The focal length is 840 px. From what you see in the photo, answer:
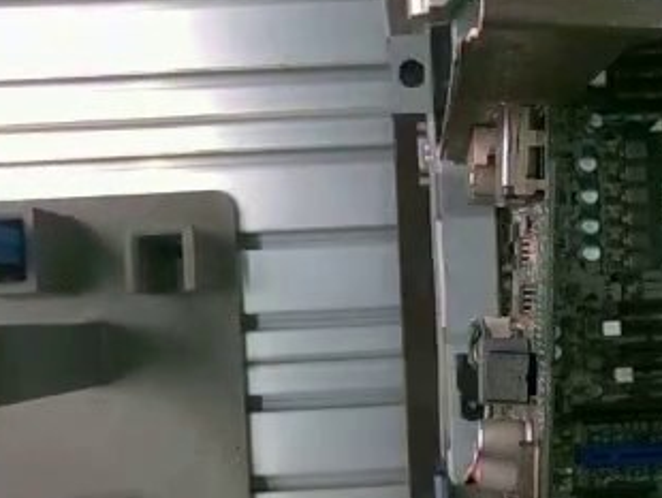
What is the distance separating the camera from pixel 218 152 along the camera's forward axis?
43.0 centimetres

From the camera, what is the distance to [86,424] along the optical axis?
422 millimetres

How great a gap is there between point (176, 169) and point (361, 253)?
0.100 metres

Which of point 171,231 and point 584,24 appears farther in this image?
point 171,231

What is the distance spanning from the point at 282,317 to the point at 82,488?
0.128 meters

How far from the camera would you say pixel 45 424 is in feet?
1.390

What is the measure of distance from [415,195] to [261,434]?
0.458ft

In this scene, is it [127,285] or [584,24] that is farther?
[127,285]

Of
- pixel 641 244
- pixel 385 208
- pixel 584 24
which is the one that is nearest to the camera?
pixel 584 24

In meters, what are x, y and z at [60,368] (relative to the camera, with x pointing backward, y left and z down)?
(-0.364, 0.111, 0.050)

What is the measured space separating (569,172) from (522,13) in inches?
11.63

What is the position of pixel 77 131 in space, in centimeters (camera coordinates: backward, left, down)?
(-44.0, 12.2, -5.6)

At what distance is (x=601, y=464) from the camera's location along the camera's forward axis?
1.229ft

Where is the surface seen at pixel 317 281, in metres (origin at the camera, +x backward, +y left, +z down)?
(-0.419, 0.006, 0.016)

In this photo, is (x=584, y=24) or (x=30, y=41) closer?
(x=584, y=24)

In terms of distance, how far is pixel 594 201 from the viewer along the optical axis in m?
0.380

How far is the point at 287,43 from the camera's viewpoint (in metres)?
0.430

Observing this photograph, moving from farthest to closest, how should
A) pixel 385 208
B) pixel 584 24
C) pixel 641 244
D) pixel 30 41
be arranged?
pixel 30 41, pixel 385 208, pixel 641 244, pixel 584 24

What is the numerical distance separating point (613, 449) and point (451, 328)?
7.04 inches

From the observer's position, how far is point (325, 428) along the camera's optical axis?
0.413 meters

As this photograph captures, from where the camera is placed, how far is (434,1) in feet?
0.836

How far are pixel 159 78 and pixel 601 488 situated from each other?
0.292 metres

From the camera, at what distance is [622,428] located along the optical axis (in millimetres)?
376
